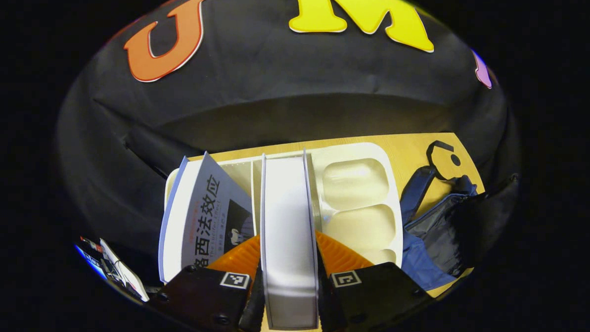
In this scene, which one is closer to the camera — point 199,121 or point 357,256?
point 357,256

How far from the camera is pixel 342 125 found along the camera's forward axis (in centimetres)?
42.3

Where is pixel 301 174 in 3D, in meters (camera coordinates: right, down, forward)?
(0.007, 0.010, 0.152)

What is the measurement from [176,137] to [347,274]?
57.0 centimetres

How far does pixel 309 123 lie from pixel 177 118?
0.39 m

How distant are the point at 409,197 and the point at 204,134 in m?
0.61

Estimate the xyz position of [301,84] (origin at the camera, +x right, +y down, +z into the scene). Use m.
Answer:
(0.015, -0.209, 0.312)

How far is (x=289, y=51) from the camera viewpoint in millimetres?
243

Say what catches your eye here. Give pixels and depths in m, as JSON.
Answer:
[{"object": "cream plastic bookshelf", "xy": [367, 185], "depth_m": 0.210}, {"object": "white-edged book", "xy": [288, 235], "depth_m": 0.114}]

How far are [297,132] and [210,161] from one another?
1.076ft

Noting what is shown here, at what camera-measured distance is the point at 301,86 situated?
31.5 centimetres

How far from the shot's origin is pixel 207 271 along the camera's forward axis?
0.191 feet

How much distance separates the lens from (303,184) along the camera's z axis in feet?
0.48

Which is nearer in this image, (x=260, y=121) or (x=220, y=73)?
(x=220, y=73)

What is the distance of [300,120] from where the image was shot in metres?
0.40

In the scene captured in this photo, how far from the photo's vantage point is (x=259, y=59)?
0.25 metres

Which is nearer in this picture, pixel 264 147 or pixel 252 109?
pixel 252 109

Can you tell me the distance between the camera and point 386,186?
0.20 meters
